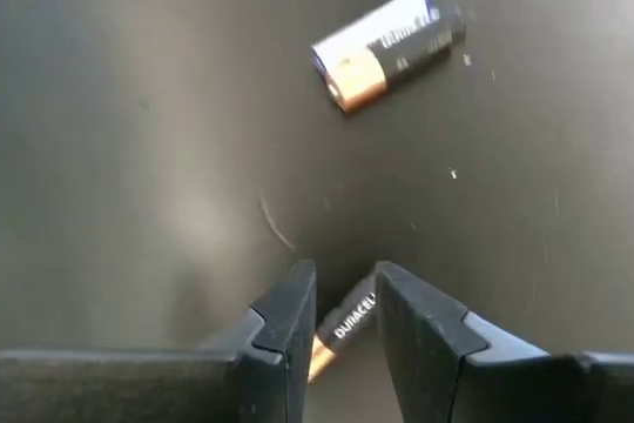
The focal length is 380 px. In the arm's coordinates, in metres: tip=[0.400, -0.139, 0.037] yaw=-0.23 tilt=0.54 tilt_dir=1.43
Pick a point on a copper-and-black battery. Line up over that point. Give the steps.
Copper-and-black battery: pixel (399, 35)
Spot straight below the gripper: (344, 282)
Gap right in the picture: about 0.019 m
Gap up in the picture: about 0.076 m
Picture right, in the arm's axes = (cos(yaw), sin(yaw)) = (cos(-0.23), sin(-0.23)) = (0.974, -0.228)
Picture up, in the arm's axes = (-sin(yaw), cos(yaw)) = (0.228, 0.974)
Move = gap right * picture right + gap up * picture up = 0.019 * (0.974, -0.228) + 0.076 * (0.228, 0.974) = (0.036, 0.070) m
Goal = tip + move = (0.400, -0.139) + (0.036, 0.070) = (0.436, -0.069) m
Distance to move = sqrt(0.036^2 + 0.070^2) = 0.079 m
Lined up before the move (within 0.02 m)? 0.079 >= 0.02, so no
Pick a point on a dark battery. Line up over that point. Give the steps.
Dark battery: pixel (361, 76)
Spot straight below the gripper: (344, 282)
Gap right in the picture: about 0.007 m
Gap up in the picture: about 0.063 m
Picture right, in the arm's axes = (cos(yaw), sin(yaw)) = (cos(-0.23), sin(-0.23)) = (0.974, -0.228)
Picture up, in the arm's axes = (-sin(yaw), cos(yaw)) = (0.228, 0.974)
Move = gap right * picture right + gap up * picture up = 0.007 * (0.974, -0.228) + 0.063 * (0.228, 0.974) = (0.021, 0.060) m
Goal = tip + move = (0.400, -0.139) + (0.021, 0.060) = (0.421, -0.079) m
Distance to move = sqrt(0.021^2 + 0.060^2) = 0.064 m
Lined up before the move (within 0.02 m)? 0.064 >= 0.02, so no
